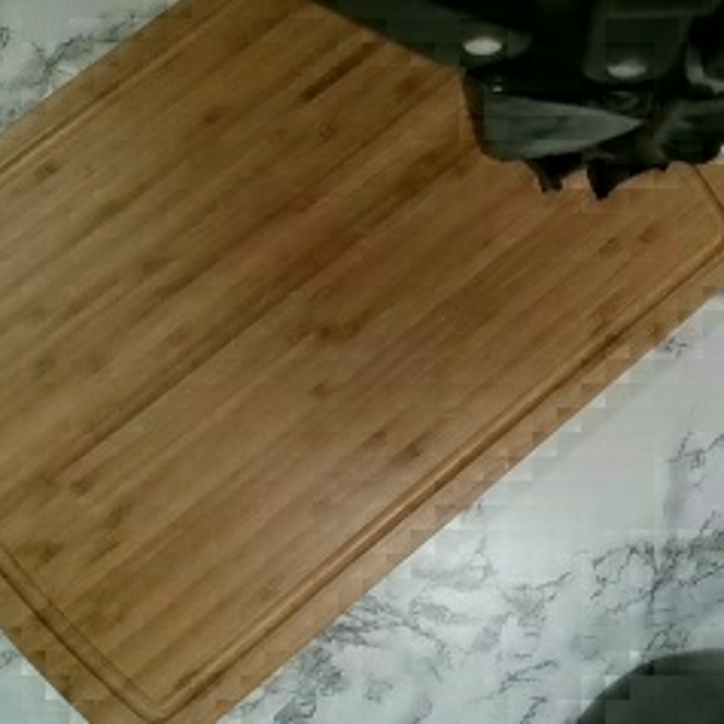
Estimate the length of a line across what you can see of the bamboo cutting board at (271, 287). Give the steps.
True size ≈ 29.1 cm
Edge pixels: (87, 71), (460, 508)
Apparent size = sqrt((460 - 87)^2 + (508 - 71)^2) = 575 px
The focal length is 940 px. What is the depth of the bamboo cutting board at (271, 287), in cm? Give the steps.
Depth = focal length * true size / apparent size = 940 * 29.1 / 575 = 47.6 cm
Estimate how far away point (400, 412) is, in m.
0.45
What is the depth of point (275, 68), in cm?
48.3
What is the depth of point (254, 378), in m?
0.46
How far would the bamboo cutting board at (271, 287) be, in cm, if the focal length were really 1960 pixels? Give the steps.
Depth = focal length * true size / apparent size = 1960 * 29.1 / 575 = 99.2 cm
